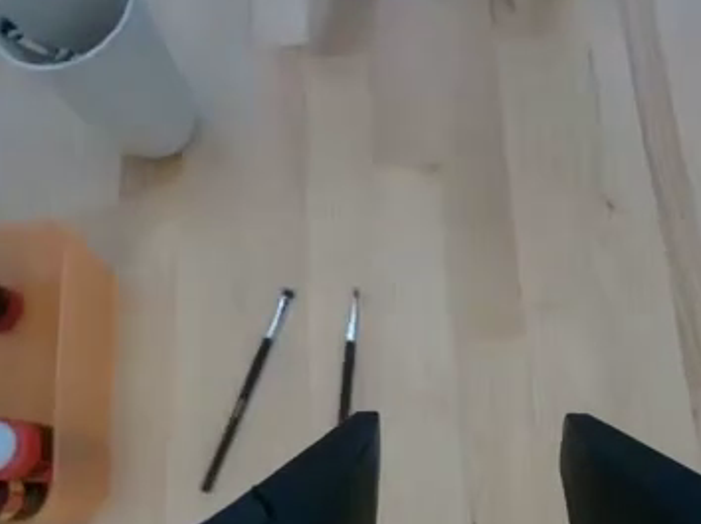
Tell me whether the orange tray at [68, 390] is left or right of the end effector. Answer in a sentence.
The lateral correction needed for the orange tray at [68, 390] is to the left.

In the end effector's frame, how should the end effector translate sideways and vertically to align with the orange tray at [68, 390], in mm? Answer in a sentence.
The alignment correction needed for the orange tray at [68, 390] in the gripper frame is 207 millimeters left and 103 millimeters down.

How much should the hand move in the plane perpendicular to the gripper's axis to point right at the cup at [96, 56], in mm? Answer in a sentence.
Depth aside, aligning with the cup at [96, 56] needs a move of 184 millimeters left and 77 millimeters up.

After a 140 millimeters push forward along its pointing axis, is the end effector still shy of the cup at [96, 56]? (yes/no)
yes

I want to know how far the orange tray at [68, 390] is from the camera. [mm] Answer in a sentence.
From where the picture was taken, the orange tray at [68, 390] is about 366 millimeters away.

